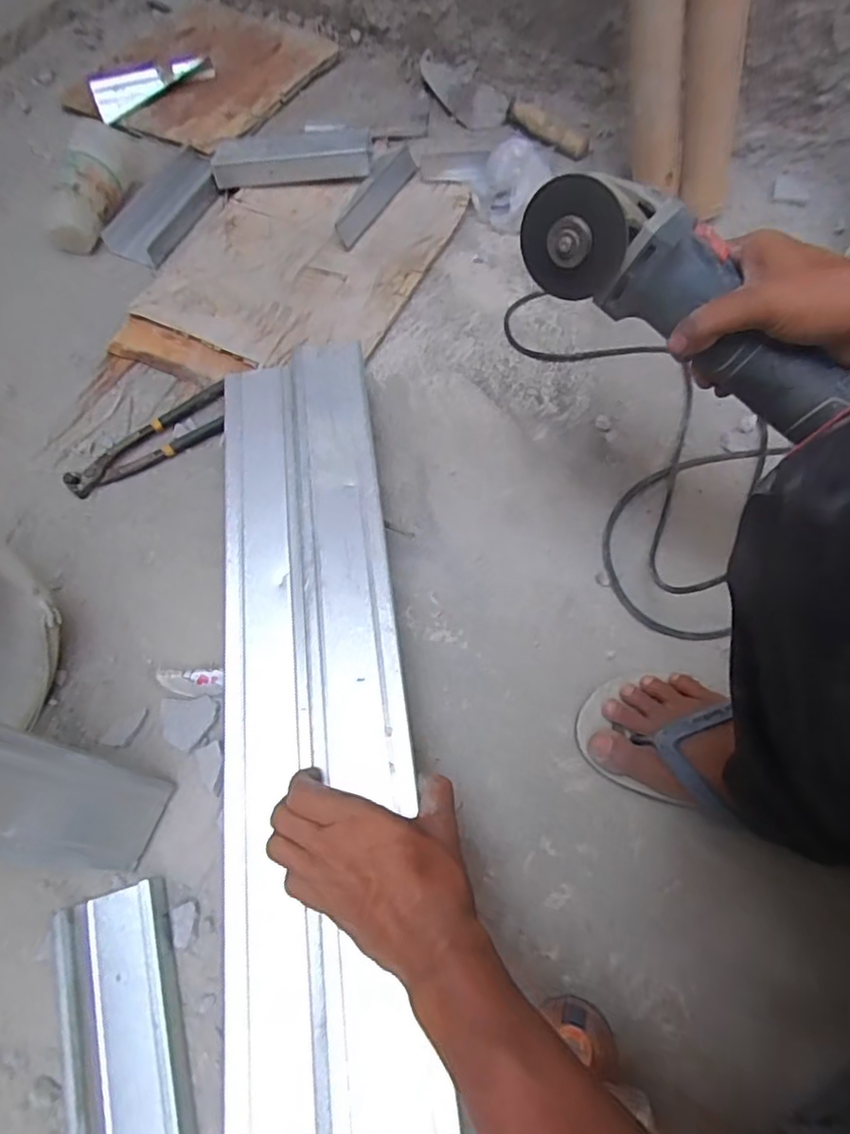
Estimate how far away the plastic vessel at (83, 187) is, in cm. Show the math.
Edge pixels: (111, 128), (71, 255)
Real size: about 18.0 cm
Size in pixels = sqrt((111 - 71)^2 + (255 - 128)^2) = 133 px
Focal length: about 600 px
Depth = focal length * real size / size in pixels = 600 * 18.0 / 133 = 81.2 cm
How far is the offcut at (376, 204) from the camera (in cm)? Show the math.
Edge pixels: (410, 151), (336, 237)
Real size: about 15.5 cm
Size in pixels = sqrt((410 - 336)^2 + (237 - 151)^2) = 113 px
Depth = focal length * real size / size in pixels = 600 * 15.5 / 113 = 82.3 cm
